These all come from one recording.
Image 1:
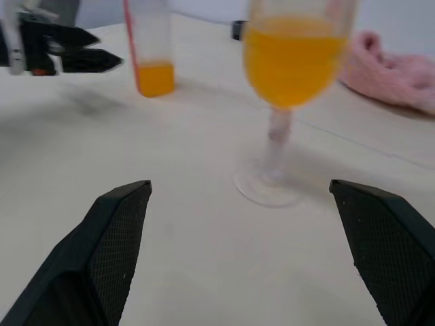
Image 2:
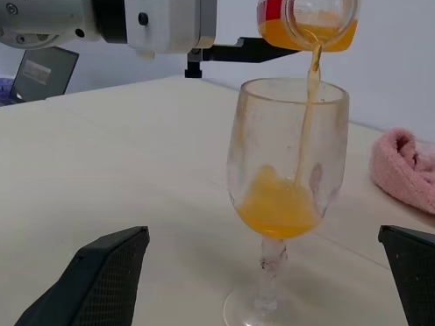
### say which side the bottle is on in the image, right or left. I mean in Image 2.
right

